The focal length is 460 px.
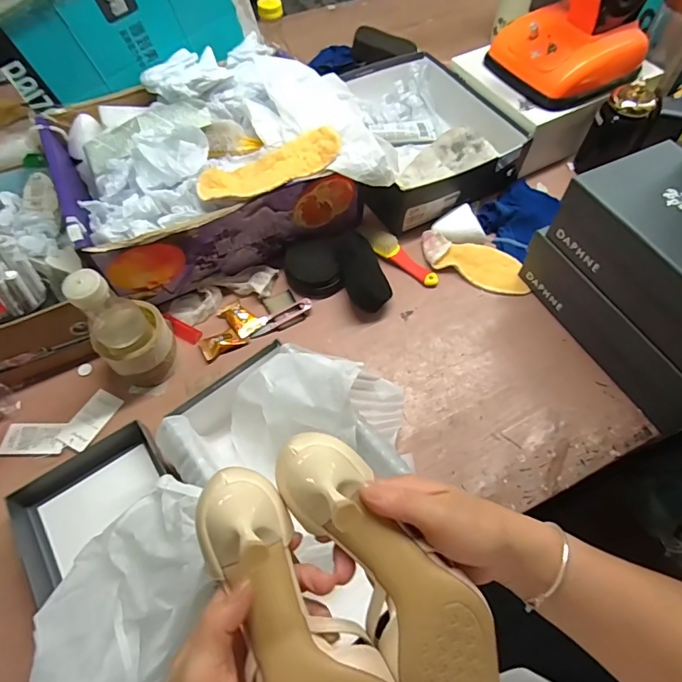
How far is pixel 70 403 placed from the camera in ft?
2.037

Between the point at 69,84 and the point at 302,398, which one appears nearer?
the point at 302,398

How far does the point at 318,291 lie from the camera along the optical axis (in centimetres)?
68.6

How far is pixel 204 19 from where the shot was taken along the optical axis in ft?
2.287

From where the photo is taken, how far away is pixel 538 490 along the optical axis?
1.806 feet

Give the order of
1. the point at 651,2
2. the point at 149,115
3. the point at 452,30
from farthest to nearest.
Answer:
1. the point at 452,30
2. the point at 651,2
3. the point at 149,115

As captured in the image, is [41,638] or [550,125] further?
[550,125]

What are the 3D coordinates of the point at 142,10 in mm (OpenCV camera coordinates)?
(-283, -472, 658)

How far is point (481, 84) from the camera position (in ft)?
2.577

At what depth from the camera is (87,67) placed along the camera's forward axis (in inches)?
26.55

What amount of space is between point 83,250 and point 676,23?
98.0 centimetres

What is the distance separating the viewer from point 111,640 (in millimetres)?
411

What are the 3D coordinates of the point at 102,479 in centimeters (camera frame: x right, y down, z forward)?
(-29.6, 17.3, 57.3)

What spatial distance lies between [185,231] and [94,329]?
164 millimetres

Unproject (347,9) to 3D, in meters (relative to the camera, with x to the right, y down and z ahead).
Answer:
(0.016, -0.807, 1.121)

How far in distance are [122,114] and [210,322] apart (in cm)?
34.5

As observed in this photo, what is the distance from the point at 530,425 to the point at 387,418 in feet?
0.604

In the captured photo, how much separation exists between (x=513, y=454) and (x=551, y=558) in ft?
0.890

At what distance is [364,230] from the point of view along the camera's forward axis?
73.8cm

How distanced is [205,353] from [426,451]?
32.7 cm

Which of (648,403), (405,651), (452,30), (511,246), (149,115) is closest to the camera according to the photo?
(405,651)

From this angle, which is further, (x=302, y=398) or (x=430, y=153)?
(x=430, y=153)

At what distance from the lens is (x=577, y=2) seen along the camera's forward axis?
0.702 metres
